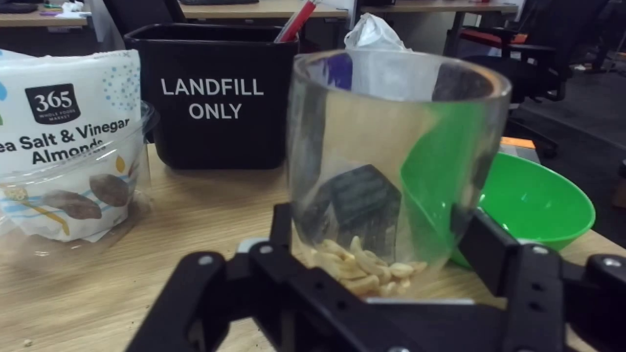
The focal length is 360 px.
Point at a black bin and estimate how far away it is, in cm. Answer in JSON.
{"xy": [215, 137], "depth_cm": 43.4}
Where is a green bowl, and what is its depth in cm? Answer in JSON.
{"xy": [542, 200], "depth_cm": 34.5}
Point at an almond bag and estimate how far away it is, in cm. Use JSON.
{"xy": [68, 122], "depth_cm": 29.7}
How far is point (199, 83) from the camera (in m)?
0.394
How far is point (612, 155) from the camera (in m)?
2.457
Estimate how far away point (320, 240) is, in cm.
13.4
